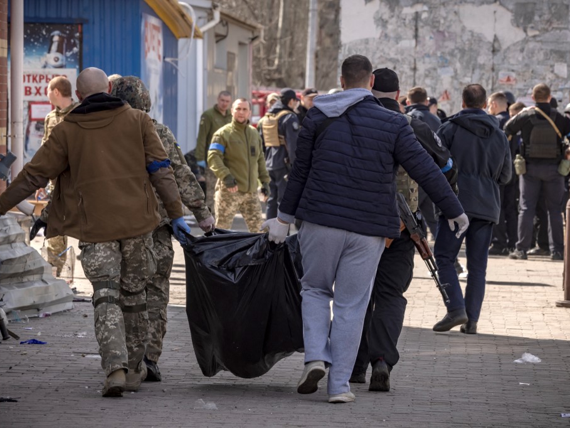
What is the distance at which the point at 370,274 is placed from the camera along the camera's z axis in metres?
11.1

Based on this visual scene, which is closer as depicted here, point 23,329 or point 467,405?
point 467,405

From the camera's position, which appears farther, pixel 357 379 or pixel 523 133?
pixel 523 133

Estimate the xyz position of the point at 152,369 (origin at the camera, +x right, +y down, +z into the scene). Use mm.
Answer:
(-790, 926, 12143)

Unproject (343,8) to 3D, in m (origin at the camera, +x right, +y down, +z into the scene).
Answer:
(1.17, -4.06, 40.40)

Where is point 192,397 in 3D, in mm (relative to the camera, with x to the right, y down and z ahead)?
(-511, 1016, 11322)

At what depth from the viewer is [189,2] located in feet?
113

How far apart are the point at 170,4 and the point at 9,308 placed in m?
13.6

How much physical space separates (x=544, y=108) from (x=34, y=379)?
13.8m

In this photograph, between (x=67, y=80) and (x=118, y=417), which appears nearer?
(x=118, y=417)

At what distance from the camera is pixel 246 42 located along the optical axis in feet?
145

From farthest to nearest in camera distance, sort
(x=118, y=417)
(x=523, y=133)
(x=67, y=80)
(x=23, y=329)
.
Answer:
(x=523, y=133), (x=67, y=80), (x=23, y=329), (x=118, y=417)

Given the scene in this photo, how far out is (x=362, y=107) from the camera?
11.0 metres

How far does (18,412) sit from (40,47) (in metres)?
17.5

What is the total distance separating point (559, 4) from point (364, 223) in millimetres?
29598

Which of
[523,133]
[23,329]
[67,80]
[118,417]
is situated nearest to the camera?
[118,417]

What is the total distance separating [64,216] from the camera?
1122 cm

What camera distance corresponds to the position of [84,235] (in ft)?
36.2

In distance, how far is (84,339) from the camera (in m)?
14.6

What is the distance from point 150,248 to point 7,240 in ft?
15.6

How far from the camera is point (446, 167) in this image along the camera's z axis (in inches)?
505

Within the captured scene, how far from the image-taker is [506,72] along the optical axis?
130 feet

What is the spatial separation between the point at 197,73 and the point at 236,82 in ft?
26.3
